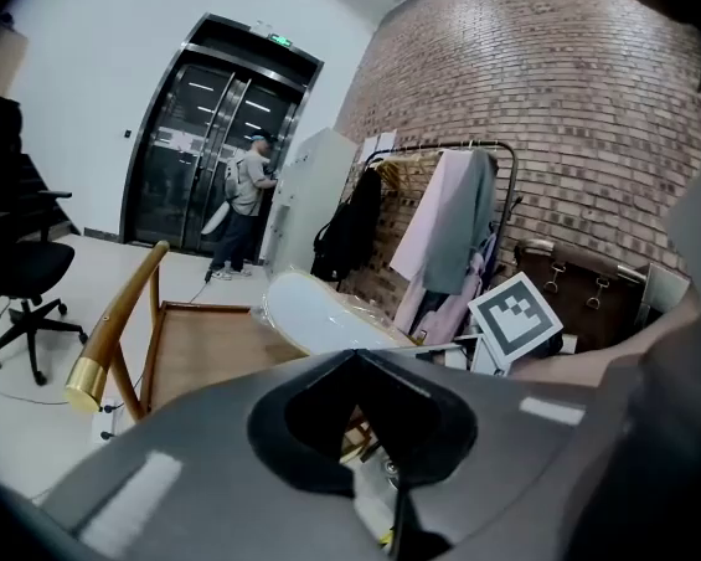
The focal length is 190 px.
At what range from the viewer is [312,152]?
167.7 cm

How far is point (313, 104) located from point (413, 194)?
2.324 m

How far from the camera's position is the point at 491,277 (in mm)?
613

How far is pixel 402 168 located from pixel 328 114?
2235 millimetres

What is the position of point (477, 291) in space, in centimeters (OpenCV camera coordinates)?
(44.5, 4.4, 58.8)

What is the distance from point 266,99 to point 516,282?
10.782 ft

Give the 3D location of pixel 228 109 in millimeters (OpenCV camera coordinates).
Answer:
(-1623, -2202, 1608)

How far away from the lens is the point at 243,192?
163.5 centimetres

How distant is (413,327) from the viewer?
0.751 metres

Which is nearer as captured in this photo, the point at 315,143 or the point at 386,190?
the point at 386,190

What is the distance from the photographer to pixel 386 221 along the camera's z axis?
4.514 feet

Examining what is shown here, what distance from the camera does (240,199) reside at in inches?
65.03

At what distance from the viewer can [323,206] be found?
184.8cm

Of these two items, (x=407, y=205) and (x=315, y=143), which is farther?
(x=315, y=143)

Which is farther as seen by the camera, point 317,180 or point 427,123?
point 317,180

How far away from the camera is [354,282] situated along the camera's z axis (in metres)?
1.612

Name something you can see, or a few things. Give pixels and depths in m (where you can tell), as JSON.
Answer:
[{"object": "person", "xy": [250, 196], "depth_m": 1.673}, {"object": "held slipper", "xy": [320, 319]}]

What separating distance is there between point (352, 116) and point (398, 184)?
1625 mm
